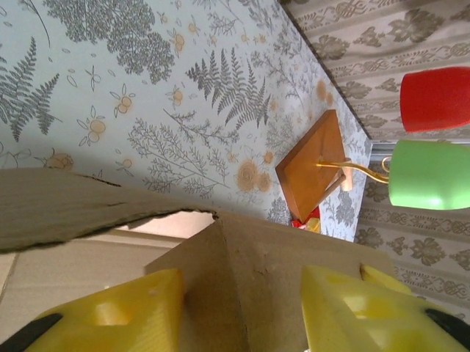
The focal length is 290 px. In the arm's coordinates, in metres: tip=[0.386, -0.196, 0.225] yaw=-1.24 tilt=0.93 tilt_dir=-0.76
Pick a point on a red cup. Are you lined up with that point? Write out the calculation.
Red cup: pixel (435, 99)
Where the gripper would land if it went straight down: (243, 280)
Offset right in the picture ≈ 0.357 m
Offset up in the picture ≈ 0.105 m
Picture right, in the arm's axes = (cos(yaw), sin(yaw)) = (cos(-1.24), sin(-1.24)) = (0.325, -0.946)
Picture up, in the arm's axes = (-sin(yaw), cos(yaw)) = (0.946, 0.325)
Move = offset right × picture right + offset up × picture up = 0.357 × (0.325, -0.946) + 0.105 × (0.946, 0.325) = (0.215, -0.304) m
Target = tip + move = (0.386, -0.196) + (0.215, -0.304) = (0.601, -0.500) m
Distance to move = √(0.215² + (-0.304)²) = 0.372 m
Lined up (within 0.02 m)? 0.372 ≥ 0.02, so no
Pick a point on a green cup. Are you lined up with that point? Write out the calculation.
Green cup: pixel (429, 174)
Where the gripper would land if it went straight down: (243, 280)
Offset right in the picture ≈ 0.303 m
Offset up in the picture ≈ 0.015 m
Picture right, in the arm's axes = (cos(yaw), sin(yaw)) = (cos(-1.24), sin(-1.24)) = (0.325, -0.946)
Picture up, in the arm's axes = (-sin(yaw), cos(yaw)) = (0.946, 0.325)
Move = offset right × picture right + offset up × picture up = 0.303 × (0.325, -0.946) + 0.015 × (0.946, 0.325) = (0.113, -0.282) m
Target = tip + move = (0.386, -0.196) + (0.113, -0.282) = (0.499, -0.478) m
Distance to move = √(0.113² + (-0.282)²) = 0.304 m
Lined up (within 0.02 m)? 0.304 ≥ 0.02, so no
